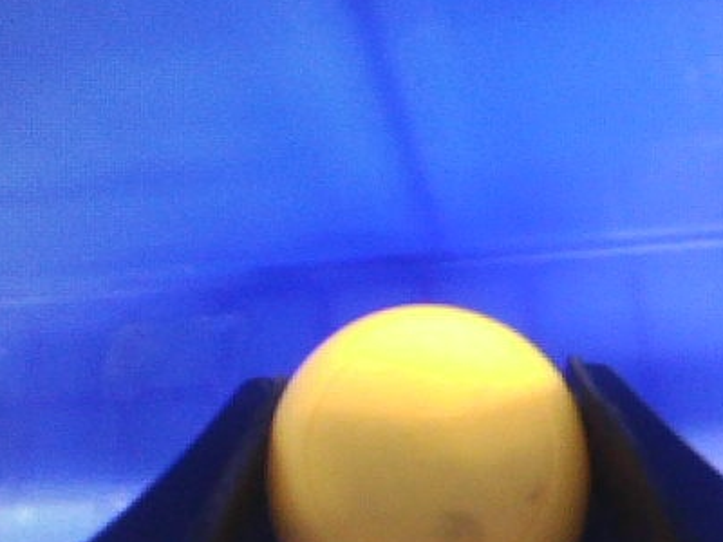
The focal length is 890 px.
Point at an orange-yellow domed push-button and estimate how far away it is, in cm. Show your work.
Pixel: (429, 461)
Endpoints: (269, 488), (585, 457)
Apparent span = √((585 - 269)² + (488 - 457)²) = 318 px
Physical span ≈ 3.5 cm
Distance = focal length × physical span / apparent span = 890 × 3.5 / 318 = 9.8 cm
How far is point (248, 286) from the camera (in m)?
0.20
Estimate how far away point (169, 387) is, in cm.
19.4
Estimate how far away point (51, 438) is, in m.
0.20
